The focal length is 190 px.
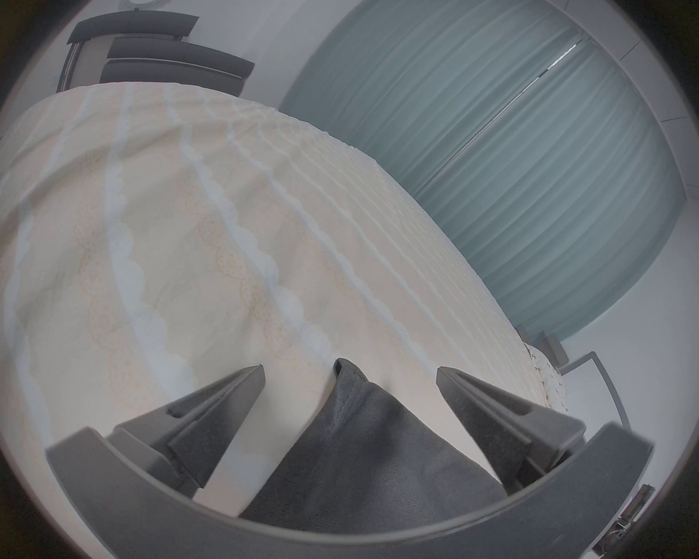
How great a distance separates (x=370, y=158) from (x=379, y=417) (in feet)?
3.90

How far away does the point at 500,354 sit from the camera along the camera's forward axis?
0.38 m

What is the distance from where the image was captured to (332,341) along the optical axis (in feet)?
0.40

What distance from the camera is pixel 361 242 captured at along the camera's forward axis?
23.1 centimetres

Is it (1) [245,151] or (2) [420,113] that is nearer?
(1) [245,151]

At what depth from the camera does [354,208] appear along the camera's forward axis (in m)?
0.28

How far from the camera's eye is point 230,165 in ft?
0.52

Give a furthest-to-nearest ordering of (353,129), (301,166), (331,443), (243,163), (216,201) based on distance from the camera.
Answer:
(353,129) → (301,166) → (243,163) → (216,201) → (331,443)

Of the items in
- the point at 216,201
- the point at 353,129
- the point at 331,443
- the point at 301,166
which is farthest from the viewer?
the point at 353,129

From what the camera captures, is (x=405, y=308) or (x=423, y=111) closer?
(x=405, y=308)

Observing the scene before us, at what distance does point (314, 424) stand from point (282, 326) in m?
0.06

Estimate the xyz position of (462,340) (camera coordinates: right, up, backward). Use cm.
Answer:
(18.0, -9.7, -26.1)

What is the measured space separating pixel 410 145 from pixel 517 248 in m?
1.03

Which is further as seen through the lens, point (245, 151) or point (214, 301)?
point (245, 151)

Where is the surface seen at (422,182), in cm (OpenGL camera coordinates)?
(52.4, 67.8, -118.0)

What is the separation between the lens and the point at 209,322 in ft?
0.26

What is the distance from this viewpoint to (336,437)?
0.244 feet

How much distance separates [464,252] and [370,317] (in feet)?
4.42

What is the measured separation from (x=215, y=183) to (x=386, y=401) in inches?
8.38

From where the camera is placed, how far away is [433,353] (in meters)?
0.19

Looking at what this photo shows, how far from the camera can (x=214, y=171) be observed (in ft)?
0.46

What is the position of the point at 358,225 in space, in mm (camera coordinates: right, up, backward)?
(15, 74, -255)

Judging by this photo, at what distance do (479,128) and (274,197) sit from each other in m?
1.47
